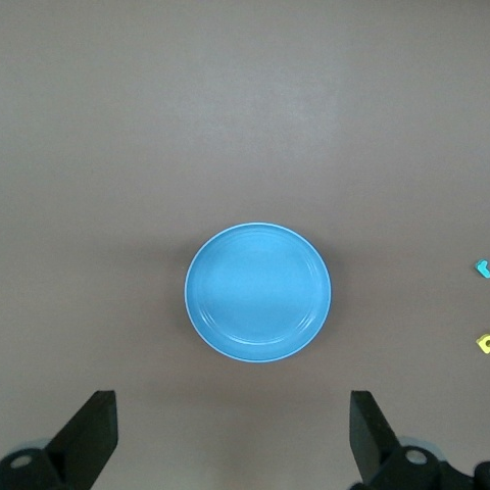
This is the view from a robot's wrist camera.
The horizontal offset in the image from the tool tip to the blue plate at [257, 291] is 0.3 inches to the right.
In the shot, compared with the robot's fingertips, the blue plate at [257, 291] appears higher.
